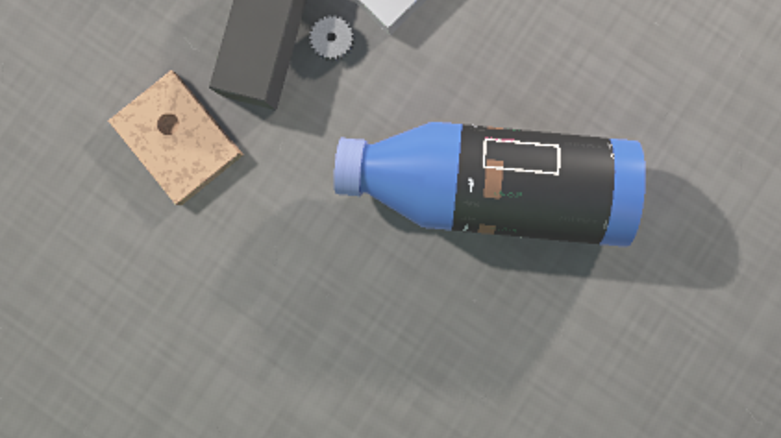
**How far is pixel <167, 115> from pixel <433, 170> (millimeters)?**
163

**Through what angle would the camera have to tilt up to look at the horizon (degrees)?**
86

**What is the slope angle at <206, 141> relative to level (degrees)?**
0

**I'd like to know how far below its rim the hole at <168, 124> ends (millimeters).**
7

